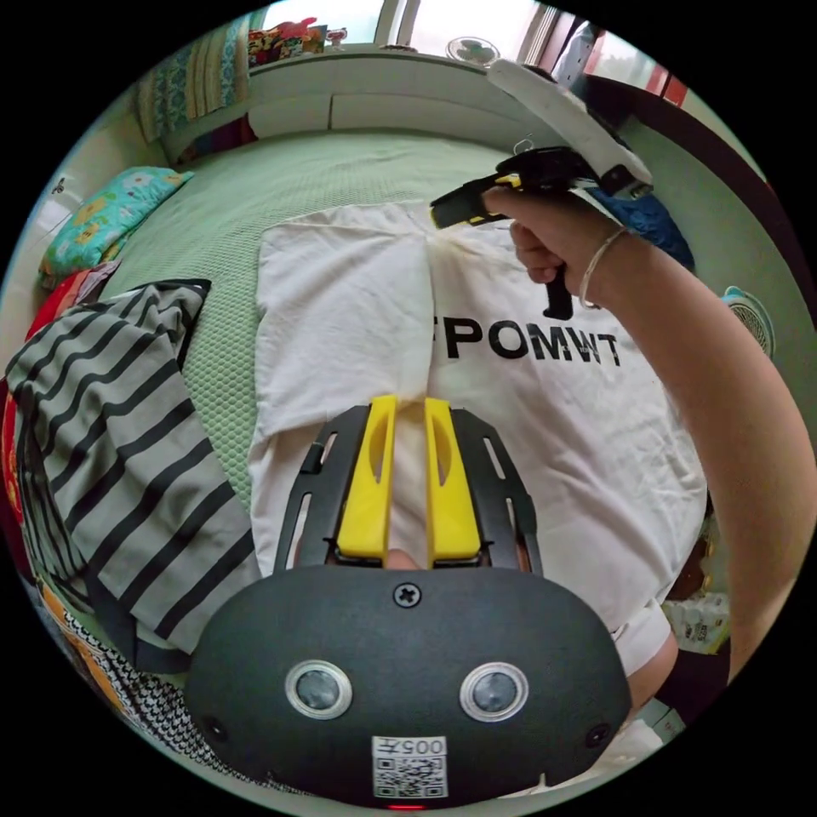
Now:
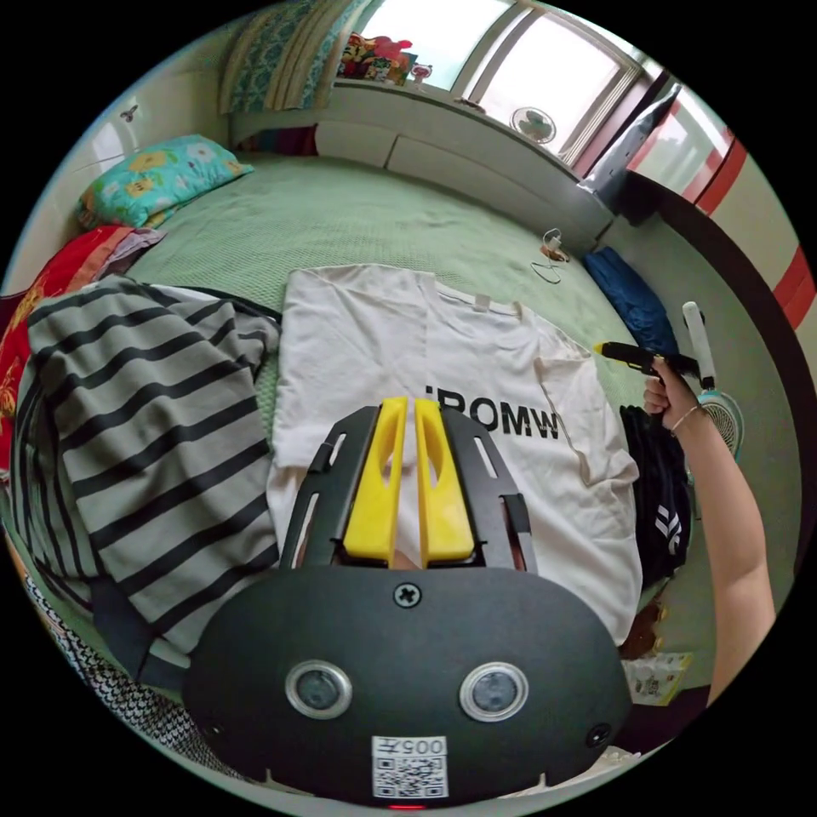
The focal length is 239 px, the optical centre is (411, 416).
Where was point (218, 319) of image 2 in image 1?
[142, 303]
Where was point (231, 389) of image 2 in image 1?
[151, 358]
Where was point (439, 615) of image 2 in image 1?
on the gripper
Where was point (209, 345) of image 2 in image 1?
[132, 327]
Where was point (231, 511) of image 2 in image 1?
[153, 475]
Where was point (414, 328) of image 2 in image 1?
[349, 247]
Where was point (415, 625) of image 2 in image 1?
on the gripper
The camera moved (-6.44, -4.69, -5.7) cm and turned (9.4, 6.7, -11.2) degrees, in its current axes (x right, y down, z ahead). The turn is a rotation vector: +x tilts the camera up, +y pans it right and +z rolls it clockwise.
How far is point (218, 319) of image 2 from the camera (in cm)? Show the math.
In image 1: (142, 303)
Lens distortion: too large to triangulate
Depth by eye ≈ 16.4 cm
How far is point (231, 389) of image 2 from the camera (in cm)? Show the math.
In image 1: (151, 358)
Lens distortion: too large to triangulate
Depth by eye ≈ 15.9 cm
